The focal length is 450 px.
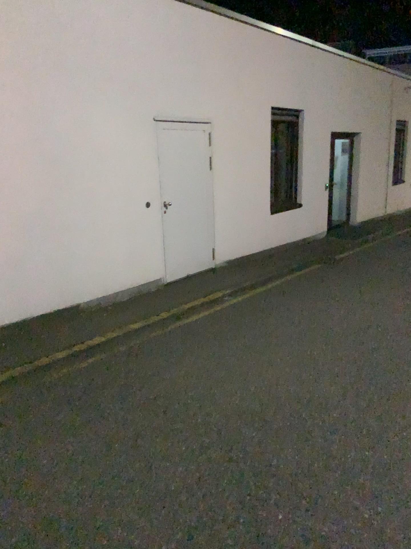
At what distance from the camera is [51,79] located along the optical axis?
432 cm

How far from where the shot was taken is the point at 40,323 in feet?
15.1

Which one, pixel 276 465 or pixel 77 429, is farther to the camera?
pixel 77 429

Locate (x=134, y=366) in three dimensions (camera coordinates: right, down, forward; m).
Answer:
(-0.58, 0.81, 3.74)

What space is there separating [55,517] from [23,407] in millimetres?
1194

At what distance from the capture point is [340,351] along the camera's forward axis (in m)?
3.84

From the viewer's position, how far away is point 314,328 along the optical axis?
4.45 m

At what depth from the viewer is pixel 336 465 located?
2.37m

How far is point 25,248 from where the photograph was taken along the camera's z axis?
14.1 feet

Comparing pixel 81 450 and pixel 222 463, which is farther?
pixel 81 450

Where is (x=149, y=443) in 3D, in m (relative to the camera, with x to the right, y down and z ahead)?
(-0.32, 1.02, 2.63)

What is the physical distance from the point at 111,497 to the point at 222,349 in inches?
77.7

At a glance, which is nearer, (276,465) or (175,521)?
(175,521)

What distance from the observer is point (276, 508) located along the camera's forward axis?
2082 mm

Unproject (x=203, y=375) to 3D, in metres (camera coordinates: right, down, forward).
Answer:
(-0.01, 0.83, 3.52)

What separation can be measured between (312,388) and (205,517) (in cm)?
143

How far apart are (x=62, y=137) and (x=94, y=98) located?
608mm

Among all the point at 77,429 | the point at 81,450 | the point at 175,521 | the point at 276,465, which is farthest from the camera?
the point at 77,429

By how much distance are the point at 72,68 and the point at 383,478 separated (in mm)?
4374

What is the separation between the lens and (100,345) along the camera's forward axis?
4230 mm

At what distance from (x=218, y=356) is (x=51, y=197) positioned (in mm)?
2256

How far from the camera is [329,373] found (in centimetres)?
344

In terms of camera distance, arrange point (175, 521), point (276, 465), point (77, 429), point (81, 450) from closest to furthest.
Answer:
point (175, 521) → point (276, 465) → point (81, 450) → point (77, 429)
